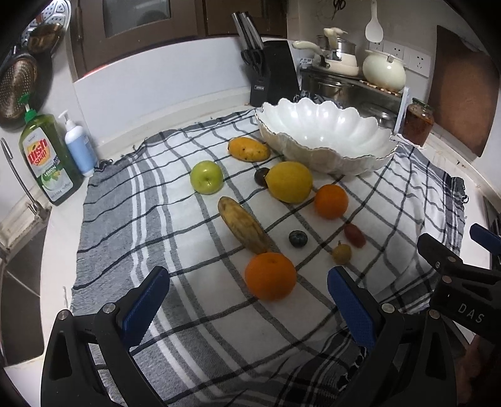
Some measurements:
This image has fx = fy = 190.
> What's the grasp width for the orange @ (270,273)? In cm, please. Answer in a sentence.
The true width of the orange @ (270,273) is 5 centimeters.
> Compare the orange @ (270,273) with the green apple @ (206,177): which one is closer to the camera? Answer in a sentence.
Looking at the orange @ (270,273) and the green apple @ (206,177), the camera sits closer to the orange.
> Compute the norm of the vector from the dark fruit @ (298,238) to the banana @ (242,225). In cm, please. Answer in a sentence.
A straight line from the dark fruit @ (298,238) to the banana @ (242,225) would be 6 centimeters long.
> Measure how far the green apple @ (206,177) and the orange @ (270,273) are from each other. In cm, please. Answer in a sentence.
In the real scene, the green apple @ (206,177) and the orange @ (270,273) are separated by 16 centimeters, point to point.
